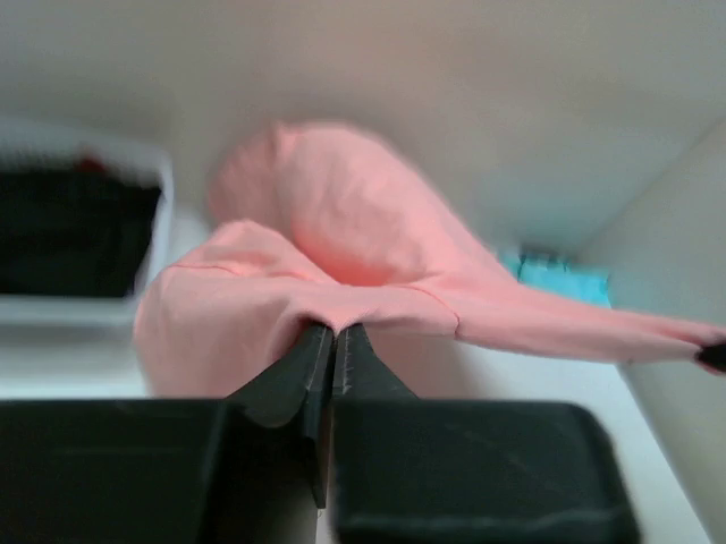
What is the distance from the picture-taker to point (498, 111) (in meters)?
0.652

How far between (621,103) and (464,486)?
2.637ft

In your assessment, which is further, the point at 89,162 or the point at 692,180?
the point at 692,180

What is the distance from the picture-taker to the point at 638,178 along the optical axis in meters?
0.817

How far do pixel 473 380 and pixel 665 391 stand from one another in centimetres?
40.0

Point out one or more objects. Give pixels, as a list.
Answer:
- cloth (339,244)

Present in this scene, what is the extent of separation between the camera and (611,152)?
2.468 ft

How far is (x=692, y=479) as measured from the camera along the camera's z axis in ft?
2.382

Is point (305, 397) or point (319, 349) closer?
point (305, 397)

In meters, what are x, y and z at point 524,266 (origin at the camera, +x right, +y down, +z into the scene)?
(0.343, -0.019, 0.896)

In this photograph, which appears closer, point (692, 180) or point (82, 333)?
point (82, 333)

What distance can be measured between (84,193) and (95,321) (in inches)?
7.05

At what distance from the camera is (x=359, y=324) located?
0.133m

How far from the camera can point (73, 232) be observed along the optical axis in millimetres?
519

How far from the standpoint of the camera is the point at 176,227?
68.2cm

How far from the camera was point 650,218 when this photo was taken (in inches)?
33.49

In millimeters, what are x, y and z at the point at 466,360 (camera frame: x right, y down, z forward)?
(182, 138, 723)

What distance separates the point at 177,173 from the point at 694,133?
0.843m
